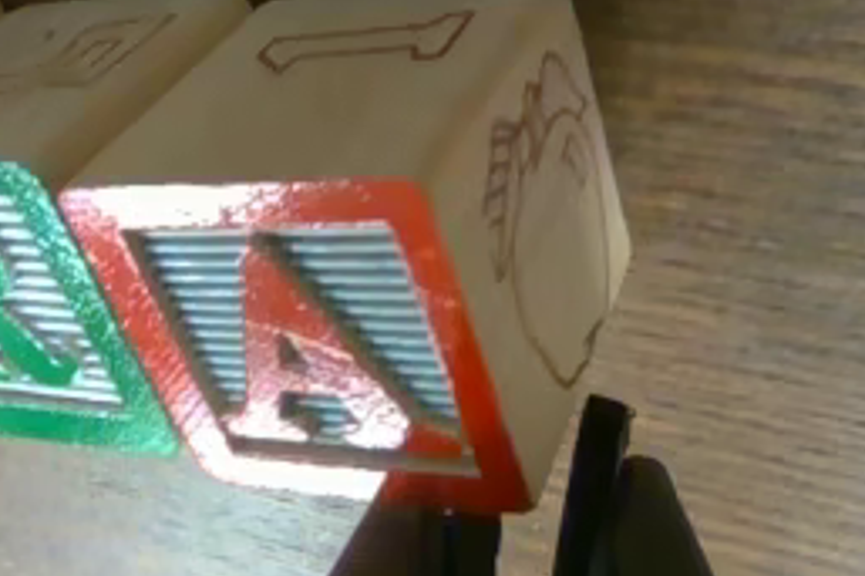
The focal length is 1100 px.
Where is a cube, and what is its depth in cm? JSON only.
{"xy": [344, 217], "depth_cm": 6.8}
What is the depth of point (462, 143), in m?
0.069
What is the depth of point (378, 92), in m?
0.075
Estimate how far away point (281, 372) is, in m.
0.078
